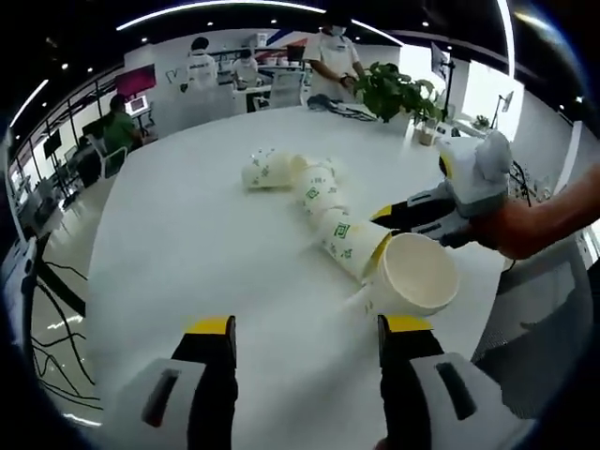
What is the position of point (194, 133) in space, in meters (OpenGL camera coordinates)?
(-0.481, 0.399, -0.703)

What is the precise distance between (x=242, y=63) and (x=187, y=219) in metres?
4.27

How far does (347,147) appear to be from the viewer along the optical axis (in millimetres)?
554

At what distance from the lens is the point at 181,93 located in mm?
1528

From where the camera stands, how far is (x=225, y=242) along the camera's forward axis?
275 millimetres

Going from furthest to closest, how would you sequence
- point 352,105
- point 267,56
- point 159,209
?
point 267,56 > point 352,105 > point 159,209

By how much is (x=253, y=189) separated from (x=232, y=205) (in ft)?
0.19

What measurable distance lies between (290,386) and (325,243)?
0.17 meters

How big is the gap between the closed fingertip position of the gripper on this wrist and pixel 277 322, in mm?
94

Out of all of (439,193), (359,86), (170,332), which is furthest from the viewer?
(359,86)

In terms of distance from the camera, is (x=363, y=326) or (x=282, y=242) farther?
(x=282, y=242)

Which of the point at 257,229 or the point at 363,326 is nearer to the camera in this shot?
the point at 363,326

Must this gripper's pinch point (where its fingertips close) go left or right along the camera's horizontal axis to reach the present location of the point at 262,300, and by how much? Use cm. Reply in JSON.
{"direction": "left", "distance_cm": 4.7}

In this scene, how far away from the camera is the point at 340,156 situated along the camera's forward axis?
0.50 meters

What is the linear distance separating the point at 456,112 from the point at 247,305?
17.970 ft

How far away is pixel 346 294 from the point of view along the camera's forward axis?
22.2 cm

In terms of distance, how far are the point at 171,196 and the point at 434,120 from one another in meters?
0.94

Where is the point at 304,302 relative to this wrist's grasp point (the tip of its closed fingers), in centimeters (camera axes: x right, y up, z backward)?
(0.2, -3.7, -9.0)

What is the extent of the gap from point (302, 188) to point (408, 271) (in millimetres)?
189

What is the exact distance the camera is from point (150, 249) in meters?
0.25

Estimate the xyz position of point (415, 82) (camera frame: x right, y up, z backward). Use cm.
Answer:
(44.6, 57.2, -55.2)

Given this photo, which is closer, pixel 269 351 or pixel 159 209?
pixel 269 351

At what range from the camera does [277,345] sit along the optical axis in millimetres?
176

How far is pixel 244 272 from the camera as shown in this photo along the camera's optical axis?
0.24 m

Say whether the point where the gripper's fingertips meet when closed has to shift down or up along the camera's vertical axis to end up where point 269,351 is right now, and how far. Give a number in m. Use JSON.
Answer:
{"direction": "down", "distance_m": 0.078}

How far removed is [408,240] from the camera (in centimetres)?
16.5

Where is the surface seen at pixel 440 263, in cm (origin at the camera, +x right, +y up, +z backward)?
(12.5, -3.6, -15.1)
